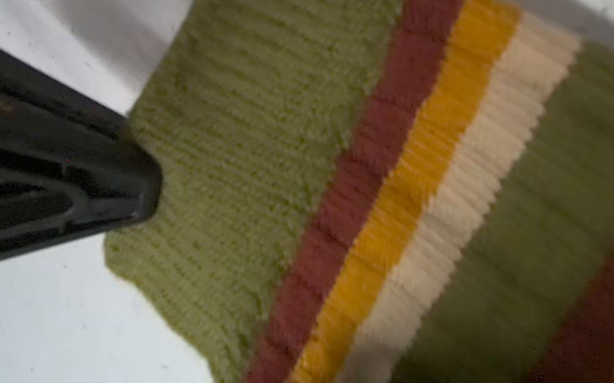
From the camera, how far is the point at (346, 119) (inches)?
About 3.8 in
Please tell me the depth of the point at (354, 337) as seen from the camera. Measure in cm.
About 10.2 cm
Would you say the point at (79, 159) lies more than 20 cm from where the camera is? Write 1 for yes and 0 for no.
0
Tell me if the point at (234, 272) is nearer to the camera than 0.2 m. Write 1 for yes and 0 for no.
1
